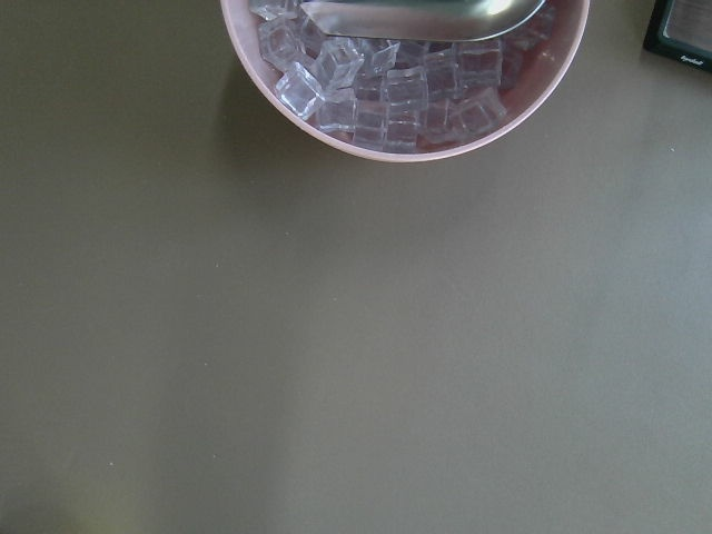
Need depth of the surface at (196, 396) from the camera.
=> 36cm
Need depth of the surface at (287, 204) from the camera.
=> 37cm
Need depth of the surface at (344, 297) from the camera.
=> 37cm
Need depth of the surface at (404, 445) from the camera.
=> 37cm
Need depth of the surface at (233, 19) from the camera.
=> 27cm
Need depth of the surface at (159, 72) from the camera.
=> 37cm
